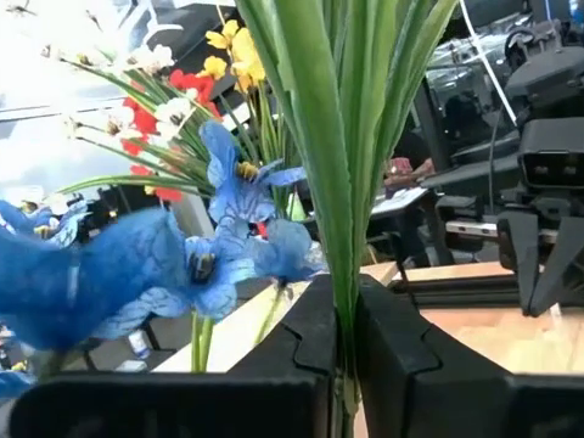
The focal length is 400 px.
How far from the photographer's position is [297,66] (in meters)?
0.07

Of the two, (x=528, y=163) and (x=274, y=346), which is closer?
(x=274, y=346)

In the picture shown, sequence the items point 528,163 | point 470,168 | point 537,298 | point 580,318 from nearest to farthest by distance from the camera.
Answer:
point 537,298 → point 528,163 → point 580,318 → point 470,168

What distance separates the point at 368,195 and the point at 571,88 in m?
0.32

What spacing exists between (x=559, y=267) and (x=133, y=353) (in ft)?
12.61

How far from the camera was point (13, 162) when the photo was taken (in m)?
3.62

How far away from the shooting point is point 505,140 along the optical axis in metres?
0.90

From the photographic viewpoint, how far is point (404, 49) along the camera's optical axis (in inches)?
3.30

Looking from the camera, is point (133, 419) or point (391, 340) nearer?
point (133, 419)

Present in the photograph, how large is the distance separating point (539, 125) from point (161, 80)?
0.30 meters

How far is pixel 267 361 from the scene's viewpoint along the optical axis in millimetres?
60

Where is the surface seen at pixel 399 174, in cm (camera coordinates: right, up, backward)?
(78.8, 32.4, -287.8)

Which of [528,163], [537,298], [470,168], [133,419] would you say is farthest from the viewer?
[470,168]

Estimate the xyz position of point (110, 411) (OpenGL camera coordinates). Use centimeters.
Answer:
(-1.7, -1.8, -3.6)

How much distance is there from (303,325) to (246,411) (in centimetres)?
3.7

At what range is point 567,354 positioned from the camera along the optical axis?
0.41 meters

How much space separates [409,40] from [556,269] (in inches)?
10.14

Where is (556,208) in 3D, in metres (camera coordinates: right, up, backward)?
(0.205, 0.008, -0.300)

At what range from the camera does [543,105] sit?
0.33m

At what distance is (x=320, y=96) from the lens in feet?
0.25

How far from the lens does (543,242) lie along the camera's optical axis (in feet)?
1.01
